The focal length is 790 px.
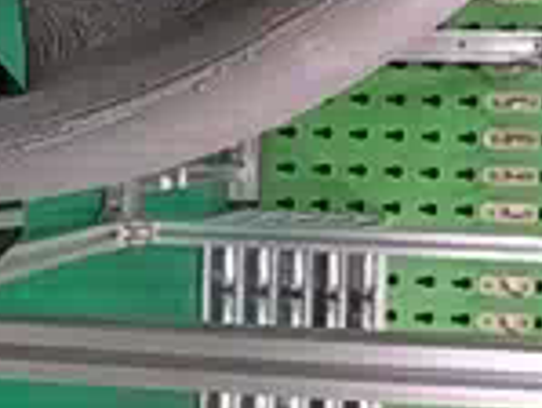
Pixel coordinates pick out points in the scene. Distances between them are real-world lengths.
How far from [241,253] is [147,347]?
68.0 centimetres

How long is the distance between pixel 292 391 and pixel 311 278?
67.8cm

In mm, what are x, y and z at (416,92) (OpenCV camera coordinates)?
(202, -153, 1065)

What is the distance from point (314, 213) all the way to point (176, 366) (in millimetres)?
824

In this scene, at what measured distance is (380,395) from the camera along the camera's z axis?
26.4 cm

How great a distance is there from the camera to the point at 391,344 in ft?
0.869

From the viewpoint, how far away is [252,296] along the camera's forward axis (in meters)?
0.964

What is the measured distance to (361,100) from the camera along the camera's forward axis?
108.0 cm

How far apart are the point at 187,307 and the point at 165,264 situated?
95 millimetres

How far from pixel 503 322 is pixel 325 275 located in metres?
0.288

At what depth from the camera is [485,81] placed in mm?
1046

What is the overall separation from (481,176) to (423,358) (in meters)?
0.834

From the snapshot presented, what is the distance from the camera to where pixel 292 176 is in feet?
3.620

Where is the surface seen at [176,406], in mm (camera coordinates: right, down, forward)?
(-103, 225, 905)

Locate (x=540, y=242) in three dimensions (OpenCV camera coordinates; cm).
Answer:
(21.4, 3.0, 61.1)

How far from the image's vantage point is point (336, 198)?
3.589 feet

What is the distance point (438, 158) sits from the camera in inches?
41.92

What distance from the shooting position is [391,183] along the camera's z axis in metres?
1.079
